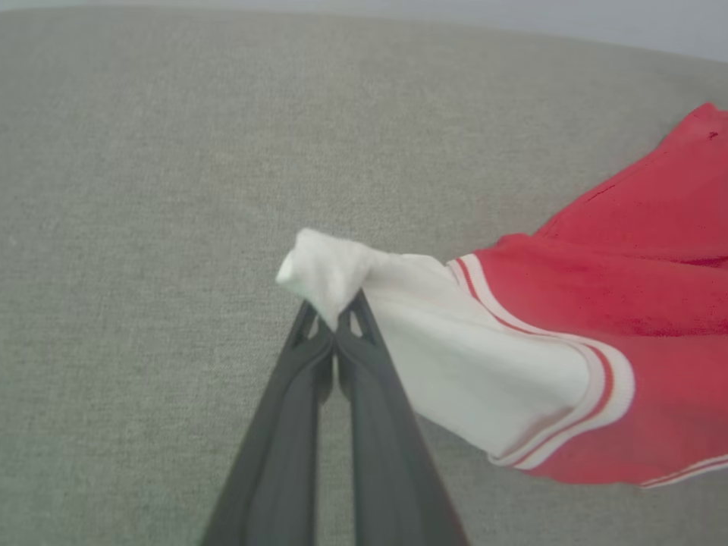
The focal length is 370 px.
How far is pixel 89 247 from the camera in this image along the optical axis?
0.199m

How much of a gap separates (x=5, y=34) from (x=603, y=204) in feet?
1.614

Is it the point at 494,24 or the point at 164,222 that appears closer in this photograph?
the point at 164,222

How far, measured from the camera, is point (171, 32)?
29.8cm

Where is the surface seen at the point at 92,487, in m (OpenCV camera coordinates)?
(-0.120, 0.095, 0.157)

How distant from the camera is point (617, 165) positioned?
280 mm

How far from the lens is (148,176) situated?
22.3cm

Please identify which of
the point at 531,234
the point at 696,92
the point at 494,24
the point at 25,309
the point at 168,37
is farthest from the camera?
the point at 494,24

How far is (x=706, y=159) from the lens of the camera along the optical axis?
0.275 m

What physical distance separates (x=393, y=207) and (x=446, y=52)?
18.9 cm

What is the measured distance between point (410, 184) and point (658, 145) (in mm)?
217

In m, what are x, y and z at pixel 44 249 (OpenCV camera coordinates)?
(-0.178, -0.013, 0.196)

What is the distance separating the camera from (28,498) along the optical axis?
15.1 centimetres

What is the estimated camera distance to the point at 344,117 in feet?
0.869

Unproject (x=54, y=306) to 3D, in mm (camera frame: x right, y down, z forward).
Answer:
(-160, 18, 183)

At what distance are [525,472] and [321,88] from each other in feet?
0.921

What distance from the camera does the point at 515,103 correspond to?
0.981 ft

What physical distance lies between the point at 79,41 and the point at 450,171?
0.318 metres

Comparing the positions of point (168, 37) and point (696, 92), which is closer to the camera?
point (168, 37)

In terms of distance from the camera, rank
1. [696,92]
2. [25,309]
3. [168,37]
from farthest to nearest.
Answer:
[696,92]
[168,37]
[25,309]

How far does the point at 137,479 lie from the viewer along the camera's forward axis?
16.0 centimetres

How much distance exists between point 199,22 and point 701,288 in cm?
42.2

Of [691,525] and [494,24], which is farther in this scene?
[494,24]
